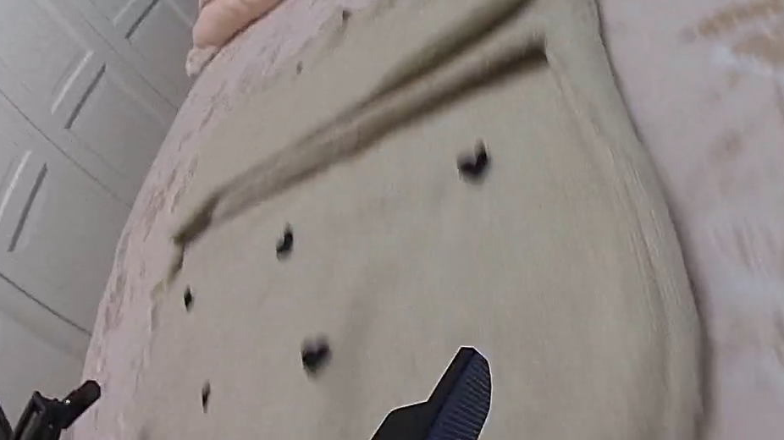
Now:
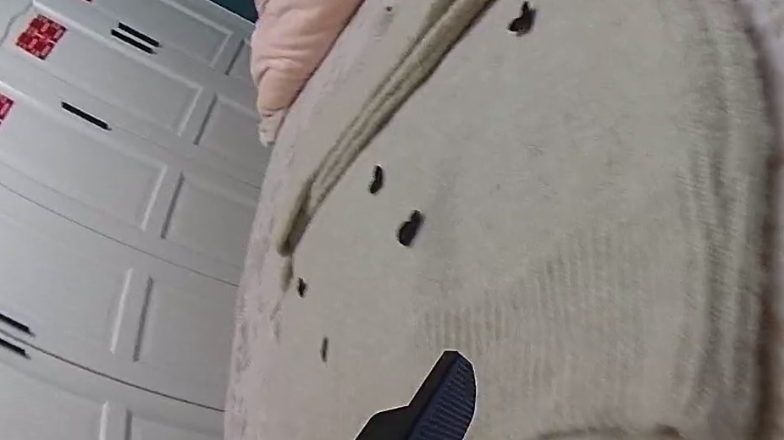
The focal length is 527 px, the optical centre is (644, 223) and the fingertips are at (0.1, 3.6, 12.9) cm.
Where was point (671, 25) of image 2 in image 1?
[626, 293]
